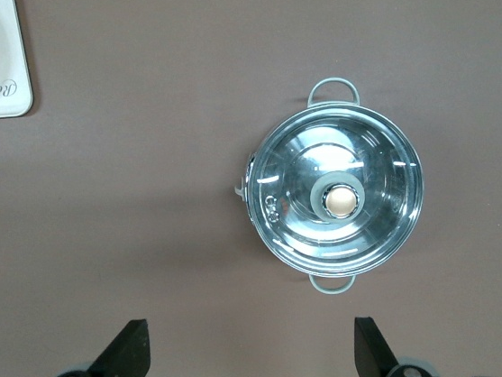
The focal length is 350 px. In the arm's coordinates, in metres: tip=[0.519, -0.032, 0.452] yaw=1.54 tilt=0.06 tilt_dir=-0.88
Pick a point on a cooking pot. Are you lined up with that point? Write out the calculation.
Cooking pot: at (332, 187)
Spot straight below the gripper: (275, 202)
Error right in the picture: about 0.072 m
Error up in the picture: about 0.028 m
Picture right, in the arm's axes = (cos(yaw), sin(yaw)) = (cos(1.54), sin(1.54)) = (0.031, 1.000)
Picture up, in the arm's axes = (-sin(yaw), cos(yaw)) = (-1.000, 0.031)
Move = error right * picture right + error up * picture up = 0.072 * (0.031, 1.000) + 0.028 * (-1.000, 0.031) = (-0.026, 0.073) m
Target = tip + move = (0.519, -0.032) + (-0.026, 0.073) = (0.493, 0.041) m
Length of the move = sqrt((-0.026)^2 + 0.073^2) = 0.077 m
Lined up (within 0.02 m)? 0.077 >= 0.02, so no
